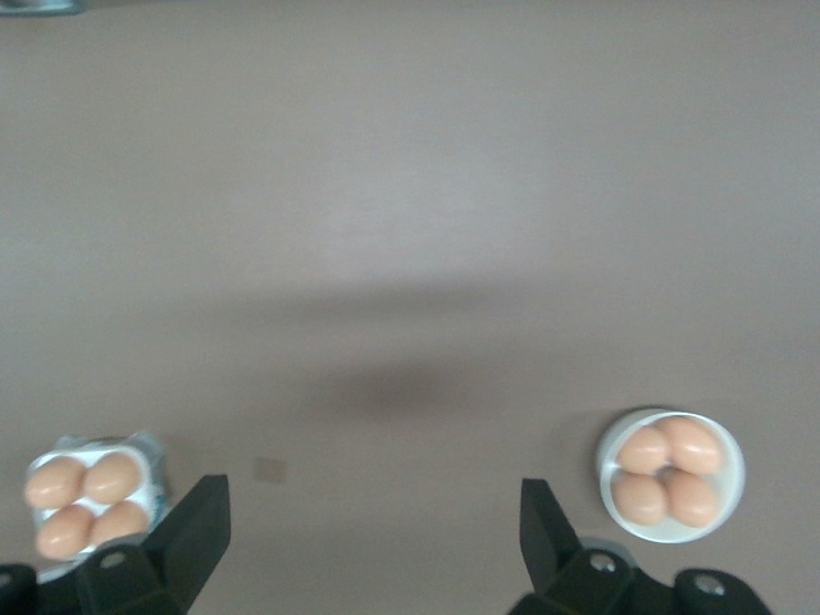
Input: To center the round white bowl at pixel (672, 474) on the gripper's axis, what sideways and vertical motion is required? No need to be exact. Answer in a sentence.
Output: It's 248 millimetres right and 122 millimetres down in the gripper's frame.
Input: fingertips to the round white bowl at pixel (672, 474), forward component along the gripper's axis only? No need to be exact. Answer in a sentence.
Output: For the fingertips to be even with the round white bowl at pixel (672, 474), the arm must advance 268 millimetres.
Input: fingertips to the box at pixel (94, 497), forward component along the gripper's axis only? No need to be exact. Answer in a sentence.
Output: For the fingertips to be even with the box at pixel (94, 497), the arm must advance 250 millimetres.
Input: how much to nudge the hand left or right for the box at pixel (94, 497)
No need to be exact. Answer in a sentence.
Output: For the fingers to line up with the box at pixel (94, 497), the hand should shift 263 millimetres left.
